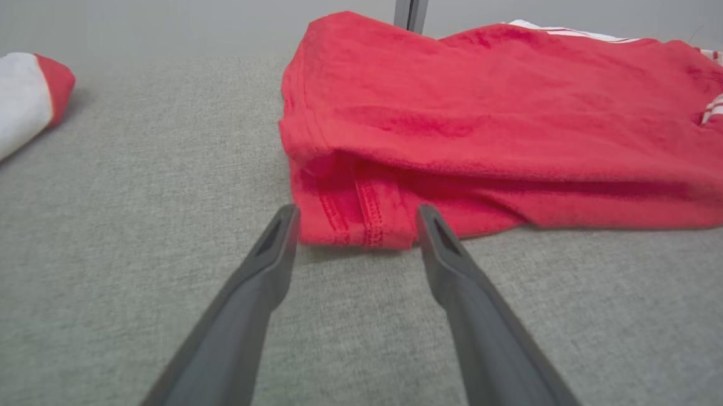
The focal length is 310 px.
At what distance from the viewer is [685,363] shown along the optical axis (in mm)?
107

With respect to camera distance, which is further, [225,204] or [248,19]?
[248,19]

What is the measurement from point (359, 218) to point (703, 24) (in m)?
1.16

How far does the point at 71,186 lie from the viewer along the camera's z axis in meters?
0.15

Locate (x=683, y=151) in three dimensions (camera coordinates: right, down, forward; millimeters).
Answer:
(184, -29, 164)

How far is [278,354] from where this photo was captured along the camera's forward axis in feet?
0.35

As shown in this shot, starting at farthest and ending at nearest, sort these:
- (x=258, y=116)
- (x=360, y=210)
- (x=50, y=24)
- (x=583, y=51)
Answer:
(x=50, y=24), (x=583, y=51), (x=258, y=116), (x=360, y=210)

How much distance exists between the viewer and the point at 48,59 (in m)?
0.20

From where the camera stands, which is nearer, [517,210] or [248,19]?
[517,210]

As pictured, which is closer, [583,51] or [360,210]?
[360,210]

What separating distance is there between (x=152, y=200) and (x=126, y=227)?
0.055 ft

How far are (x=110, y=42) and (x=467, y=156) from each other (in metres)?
0.66

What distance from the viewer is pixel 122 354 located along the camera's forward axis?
0.341 feet

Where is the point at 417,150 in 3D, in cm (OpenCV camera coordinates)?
(2.5, -2.3, 13.3)

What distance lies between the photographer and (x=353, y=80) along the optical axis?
21.3cm

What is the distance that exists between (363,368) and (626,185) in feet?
0.48

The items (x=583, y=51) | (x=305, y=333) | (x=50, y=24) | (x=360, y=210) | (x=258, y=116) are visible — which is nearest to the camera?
(x=305, y=333)

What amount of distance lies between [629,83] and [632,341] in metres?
0.23

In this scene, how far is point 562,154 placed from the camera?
0.14m

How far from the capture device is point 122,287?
4.67 inches

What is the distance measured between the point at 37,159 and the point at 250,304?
189 mm

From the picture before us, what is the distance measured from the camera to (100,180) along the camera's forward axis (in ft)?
0.51

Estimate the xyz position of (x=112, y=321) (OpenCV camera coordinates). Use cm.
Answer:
(-9.0, 4.3, 11.1)
